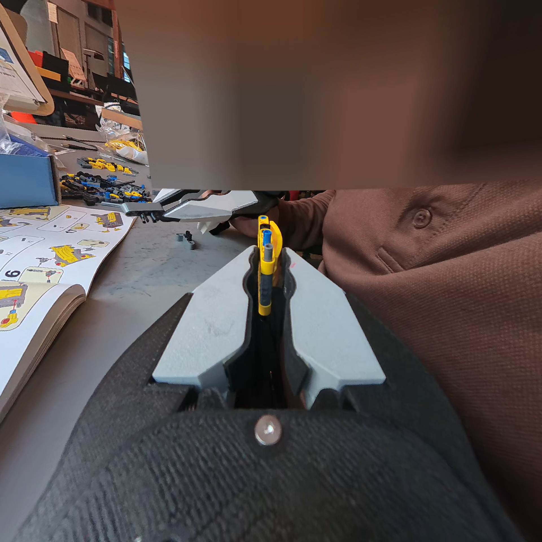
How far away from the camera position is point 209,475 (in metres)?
0.043

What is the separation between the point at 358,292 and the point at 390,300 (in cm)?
3.2

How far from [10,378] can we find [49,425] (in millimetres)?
27

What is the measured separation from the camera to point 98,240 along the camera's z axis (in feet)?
0.755

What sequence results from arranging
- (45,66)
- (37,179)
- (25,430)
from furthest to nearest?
(45,66), (37,179), (25,430)

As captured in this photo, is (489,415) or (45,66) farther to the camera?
(45,66)

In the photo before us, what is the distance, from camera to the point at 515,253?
0.104 meters

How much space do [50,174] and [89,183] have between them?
0.113 metres

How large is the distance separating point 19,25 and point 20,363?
2467mm

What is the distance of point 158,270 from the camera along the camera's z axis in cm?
22.6

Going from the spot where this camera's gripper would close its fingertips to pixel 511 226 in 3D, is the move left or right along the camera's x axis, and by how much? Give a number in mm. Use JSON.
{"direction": "right", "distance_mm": 117}

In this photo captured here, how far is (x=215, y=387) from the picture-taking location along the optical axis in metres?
0.066

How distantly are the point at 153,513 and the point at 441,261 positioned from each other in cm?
16.6

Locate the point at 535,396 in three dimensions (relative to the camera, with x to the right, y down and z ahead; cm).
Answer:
(10.8, 5.1, 9.3)

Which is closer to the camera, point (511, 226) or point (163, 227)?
point (511, 226)

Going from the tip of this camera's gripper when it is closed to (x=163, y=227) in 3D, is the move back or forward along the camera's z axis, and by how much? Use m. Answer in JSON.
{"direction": "forward", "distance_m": 0.161}

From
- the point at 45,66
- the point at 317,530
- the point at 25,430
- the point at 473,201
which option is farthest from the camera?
the point at 45,66

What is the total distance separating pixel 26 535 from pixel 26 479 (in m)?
0.079

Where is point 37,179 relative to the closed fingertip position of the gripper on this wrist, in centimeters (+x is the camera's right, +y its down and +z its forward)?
(-25.6, -8.6, 9.7)

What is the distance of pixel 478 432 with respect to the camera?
0.110 meters

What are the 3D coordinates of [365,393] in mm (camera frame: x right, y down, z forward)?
(25, 33, 60)

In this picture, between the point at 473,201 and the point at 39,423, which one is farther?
the point at 473,201

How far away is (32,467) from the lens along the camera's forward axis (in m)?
0.091

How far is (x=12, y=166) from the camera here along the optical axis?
0.750 ft

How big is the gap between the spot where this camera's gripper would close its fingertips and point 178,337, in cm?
9.1

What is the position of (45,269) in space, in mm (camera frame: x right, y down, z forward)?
(-169, -1, 170)

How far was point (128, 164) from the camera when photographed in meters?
0.562
